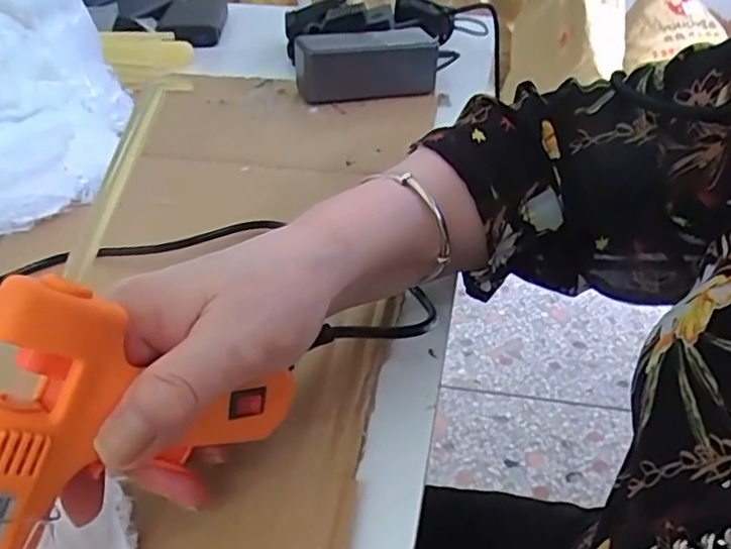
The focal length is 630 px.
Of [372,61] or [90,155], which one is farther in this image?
[372,61]

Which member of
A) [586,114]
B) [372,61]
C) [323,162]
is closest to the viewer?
[586,114]

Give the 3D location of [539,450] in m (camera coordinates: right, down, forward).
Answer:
(0.346, 0.350, 1.254)

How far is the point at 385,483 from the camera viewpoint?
10.24 inches

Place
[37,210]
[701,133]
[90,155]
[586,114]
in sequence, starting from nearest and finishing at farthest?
[701,133] < [586,114] < [37,210] < [90,155]

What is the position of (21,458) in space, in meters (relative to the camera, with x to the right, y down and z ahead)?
(-0.098, 0.053, 0.180)

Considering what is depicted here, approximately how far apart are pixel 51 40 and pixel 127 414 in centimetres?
44.6

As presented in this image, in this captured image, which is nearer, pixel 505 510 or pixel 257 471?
pixel 257 471

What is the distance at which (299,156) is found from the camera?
50.4 cm

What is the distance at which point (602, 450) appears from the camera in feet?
4.120

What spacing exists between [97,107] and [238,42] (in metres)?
0.335

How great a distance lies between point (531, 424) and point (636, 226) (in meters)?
1.070

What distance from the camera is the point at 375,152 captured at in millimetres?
514

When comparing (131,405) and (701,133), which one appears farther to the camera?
(701,133)

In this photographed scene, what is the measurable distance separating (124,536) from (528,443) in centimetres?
114.8

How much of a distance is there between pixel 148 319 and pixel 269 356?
0.042 metres

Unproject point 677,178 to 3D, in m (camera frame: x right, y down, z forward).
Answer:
(0.143, -0.044, 0.288)

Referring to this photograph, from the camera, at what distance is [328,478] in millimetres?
257

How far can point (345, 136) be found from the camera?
1.788 feet

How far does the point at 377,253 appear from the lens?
27.9 centimetres

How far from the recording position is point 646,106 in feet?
0.972

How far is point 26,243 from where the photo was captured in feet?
1.328

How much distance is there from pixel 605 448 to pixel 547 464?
0.427ft
